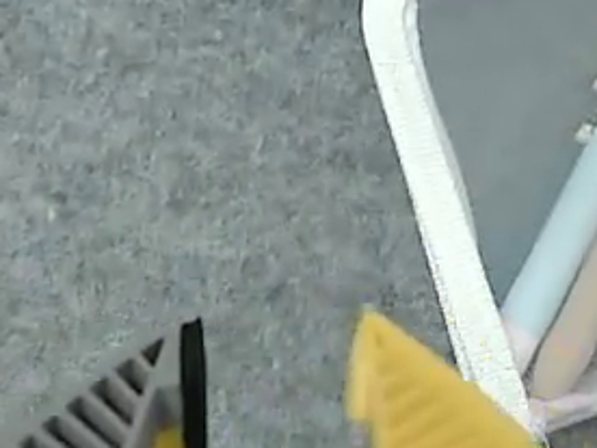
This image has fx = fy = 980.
Question: Please report the distance between the lens and the surface at [241, 293].
(1) 16 inches (2) 28 inches (3) 5 inches (4) 9 inches
Answer: 4

Question: please estimate depth for the surface at [550, 3]
(1) 9 inches (2) 5 inches
Answer: 1

Question: Please report the distance between the lens and the surface at [414, 66].
(1) 4 inches (2) 9 inches (3) 1 inch (4) 2 inches
Answer: 2

Question: How much is the distance from the surface at [243, 427] to the surface at [550, 3]?
(1) 5 inches (2) 2 inches
Answer: 1

Question: If I'm looking through this camera, how far away is the surface at [81, 215]?
(1) 9 inches (2) 4 inches
Answer: 1

Question: How far does the camera sit from the surface at [55, 310]?
(1) 20 inches (2) 9 inches
Answer: 2

Question: Guess how far the surface at [243, 427] is from the lens.
(1) 16 inches (2) 28 inches (3) 9 inches (4) 48 inches
Answer: 3

